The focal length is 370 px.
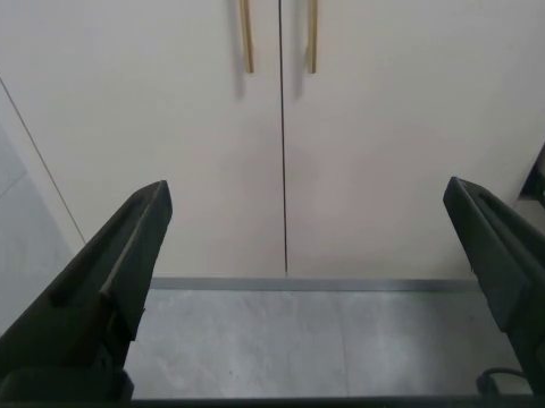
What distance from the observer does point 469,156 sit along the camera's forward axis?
1.850ft

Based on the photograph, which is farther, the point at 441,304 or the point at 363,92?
the point at 441,304

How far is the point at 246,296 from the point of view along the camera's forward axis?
885 mm

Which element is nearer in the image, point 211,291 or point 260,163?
point 260,163

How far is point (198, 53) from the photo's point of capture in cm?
48.4

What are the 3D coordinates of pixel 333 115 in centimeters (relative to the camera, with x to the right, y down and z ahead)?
(8.7, -12.7, 53.3)

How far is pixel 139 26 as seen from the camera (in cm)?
46.5

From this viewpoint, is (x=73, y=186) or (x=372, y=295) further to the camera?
(x=372, y=295)

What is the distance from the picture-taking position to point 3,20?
468 mm

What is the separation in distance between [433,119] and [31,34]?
21.40 inches

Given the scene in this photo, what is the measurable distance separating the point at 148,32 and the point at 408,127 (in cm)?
37.3

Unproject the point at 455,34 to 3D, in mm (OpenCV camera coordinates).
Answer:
(225, -208, 452)

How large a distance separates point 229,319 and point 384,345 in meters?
0.34

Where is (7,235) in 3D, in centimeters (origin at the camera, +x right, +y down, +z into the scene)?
(-40.7, 4.8, 57.9)

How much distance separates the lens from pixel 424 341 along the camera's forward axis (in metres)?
0.78

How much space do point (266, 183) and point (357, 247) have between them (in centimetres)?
22.8

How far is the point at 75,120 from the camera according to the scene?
55.4 centimetres

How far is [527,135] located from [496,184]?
91 millimetres

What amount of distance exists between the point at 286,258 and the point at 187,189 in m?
0.24

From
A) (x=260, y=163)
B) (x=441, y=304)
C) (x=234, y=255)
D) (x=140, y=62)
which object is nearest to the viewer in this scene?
(x=140, y=62)

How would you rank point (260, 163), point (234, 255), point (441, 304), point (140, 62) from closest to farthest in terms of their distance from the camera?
point (140, 62)
point (260, 163)
point (234, 255)
point (441, 304)

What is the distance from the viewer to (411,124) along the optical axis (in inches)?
21.03

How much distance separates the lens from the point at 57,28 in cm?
47.1
